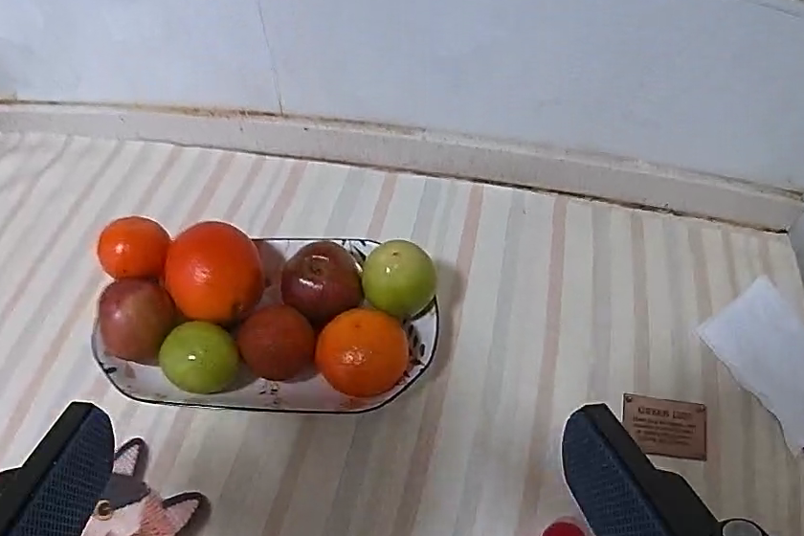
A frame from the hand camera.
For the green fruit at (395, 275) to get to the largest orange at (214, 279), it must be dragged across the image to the left.
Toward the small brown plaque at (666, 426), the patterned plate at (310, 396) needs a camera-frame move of 27 centimetres to the right, 3 centimetres down and 3 centimetres back.
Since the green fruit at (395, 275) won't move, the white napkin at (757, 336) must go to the left in the image to meet it.
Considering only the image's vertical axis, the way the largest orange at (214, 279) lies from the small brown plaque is up.
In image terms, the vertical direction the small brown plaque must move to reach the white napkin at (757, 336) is up.
